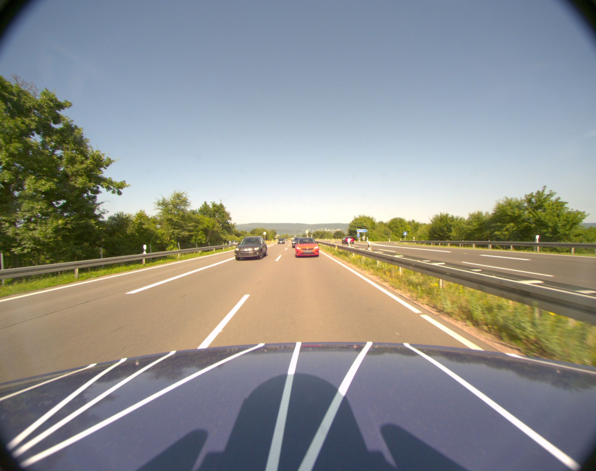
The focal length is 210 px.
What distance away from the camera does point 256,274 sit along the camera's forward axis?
9.54 m

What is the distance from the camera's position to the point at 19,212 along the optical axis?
9141 mm

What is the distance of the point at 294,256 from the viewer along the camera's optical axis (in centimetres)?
1689

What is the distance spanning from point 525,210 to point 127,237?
36.2 m

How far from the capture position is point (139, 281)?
885 cm

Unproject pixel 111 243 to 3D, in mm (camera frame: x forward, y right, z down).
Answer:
(15189, -13614, 432)

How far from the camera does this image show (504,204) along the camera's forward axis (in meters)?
22.4

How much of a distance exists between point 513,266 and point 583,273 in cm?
211

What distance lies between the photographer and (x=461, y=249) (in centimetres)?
1894

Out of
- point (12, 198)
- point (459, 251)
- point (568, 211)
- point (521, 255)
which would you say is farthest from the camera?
point (568, 211)

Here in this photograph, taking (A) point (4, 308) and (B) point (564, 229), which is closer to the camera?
(A) point (4, 308)

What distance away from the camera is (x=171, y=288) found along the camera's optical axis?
283 inches

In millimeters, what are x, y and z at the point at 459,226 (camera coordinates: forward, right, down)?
(32360, 24762, -1708)

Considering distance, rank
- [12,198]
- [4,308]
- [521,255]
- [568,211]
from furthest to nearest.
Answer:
[568,211]
[521,255]
[12,198]
[4,308]

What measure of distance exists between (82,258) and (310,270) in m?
11.5

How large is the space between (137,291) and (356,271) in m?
8.20

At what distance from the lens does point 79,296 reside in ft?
22.2

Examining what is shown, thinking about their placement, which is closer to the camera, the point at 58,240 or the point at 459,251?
the point at 58,240

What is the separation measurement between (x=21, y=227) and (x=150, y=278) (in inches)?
267

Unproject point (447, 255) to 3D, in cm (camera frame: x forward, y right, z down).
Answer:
(1540, 1091, 128)

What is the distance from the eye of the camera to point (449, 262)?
12.0 m

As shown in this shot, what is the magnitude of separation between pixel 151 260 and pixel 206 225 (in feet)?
41.5

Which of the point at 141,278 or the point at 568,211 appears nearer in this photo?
the point at 141,278
